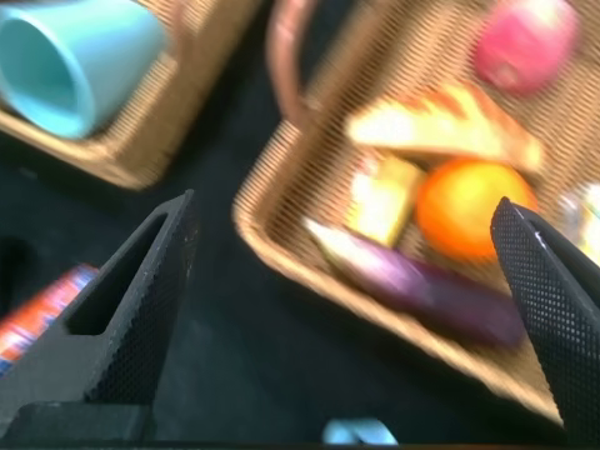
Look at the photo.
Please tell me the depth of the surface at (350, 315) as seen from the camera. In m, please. About 0.311m.
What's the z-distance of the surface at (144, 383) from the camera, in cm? Roughly 8.8cm.
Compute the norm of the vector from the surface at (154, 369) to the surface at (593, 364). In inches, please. 3.7in or so.
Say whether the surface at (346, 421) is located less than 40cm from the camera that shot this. yes
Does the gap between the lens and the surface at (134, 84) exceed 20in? no
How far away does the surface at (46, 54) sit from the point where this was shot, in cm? It's about 28.3cm away.
